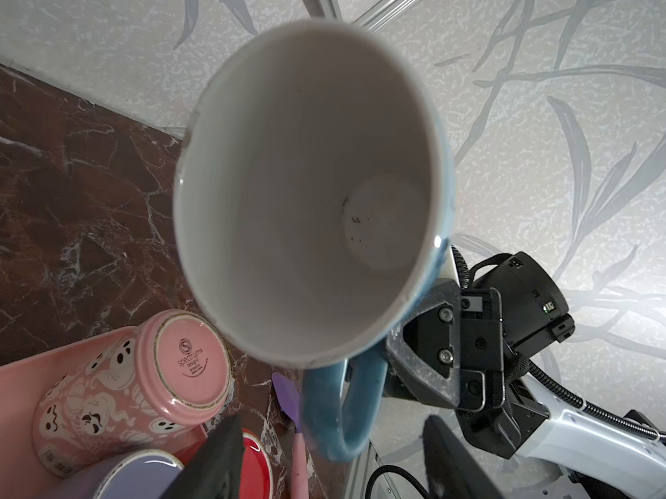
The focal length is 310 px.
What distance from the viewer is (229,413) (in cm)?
40.0

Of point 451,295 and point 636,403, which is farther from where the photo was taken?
point 636,403

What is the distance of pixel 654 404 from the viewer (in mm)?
601

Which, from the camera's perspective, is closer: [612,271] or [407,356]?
[407,356]

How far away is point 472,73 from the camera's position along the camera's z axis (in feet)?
2.16

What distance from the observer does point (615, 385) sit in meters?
0.61

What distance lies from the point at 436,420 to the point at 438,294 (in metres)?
0.09

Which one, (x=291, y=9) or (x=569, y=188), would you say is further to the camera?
(x=569, y=188)

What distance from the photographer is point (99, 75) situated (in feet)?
1.57

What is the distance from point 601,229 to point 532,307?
552mm

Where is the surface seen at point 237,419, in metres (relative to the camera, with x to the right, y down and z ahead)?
(-0.028, 0.047, 0.090)

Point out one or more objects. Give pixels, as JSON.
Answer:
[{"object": "spatula", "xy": [295, 439]}]

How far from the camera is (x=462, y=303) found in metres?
0.20

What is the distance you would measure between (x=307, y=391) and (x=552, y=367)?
0.75 m

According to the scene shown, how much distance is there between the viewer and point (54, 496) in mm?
186

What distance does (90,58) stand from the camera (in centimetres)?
45.0

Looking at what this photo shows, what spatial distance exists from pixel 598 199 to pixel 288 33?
0.76 m

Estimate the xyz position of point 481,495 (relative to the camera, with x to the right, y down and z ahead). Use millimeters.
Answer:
(31, 48, 62)
